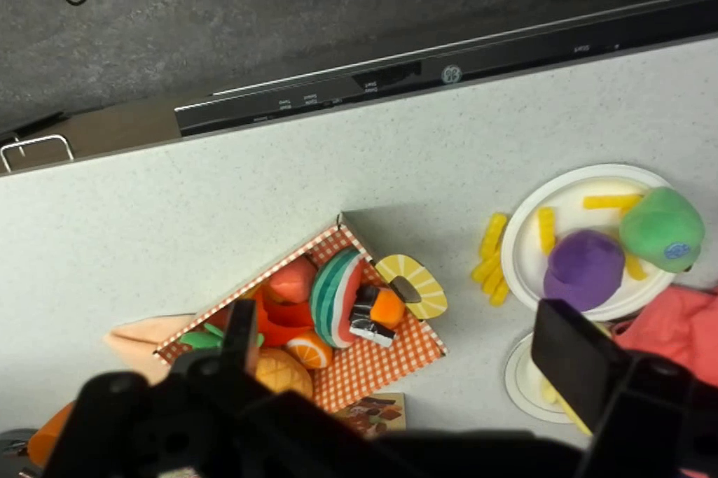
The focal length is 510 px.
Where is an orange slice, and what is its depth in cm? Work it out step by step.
Pixel: (310, 350)
Edges: (296, 337), (327, 366)
Apparent size = sqrt((327 - 296)**2 + (366 - 337)**2) = 42 px
True size ~ 5.3 cm
Depth = focal length * true size / apparent size = 510 * 5.3 / 42 = 64.4 cm
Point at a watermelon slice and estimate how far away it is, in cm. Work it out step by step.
Pixel: (332, 294)
Edges: (310, 293), (355, 298)
Apparent size = sqrt((355 - 310)**2 + (298 - 293)**2) = 45 px
True size ~ 4.9 cm
Depth = focal length * true size / apparent size = 510 * 4.9 / 45 = 55.5 cm
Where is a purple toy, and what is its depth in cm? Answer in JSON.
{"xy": [584, 271], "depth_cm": 48.7}
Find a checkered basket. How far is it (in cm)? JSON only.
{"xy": [381, 367], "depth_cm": 56.5}
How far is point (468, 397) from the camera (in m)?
0.66
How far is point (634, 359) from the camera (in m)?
0.12
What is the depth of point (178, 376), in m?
0.12
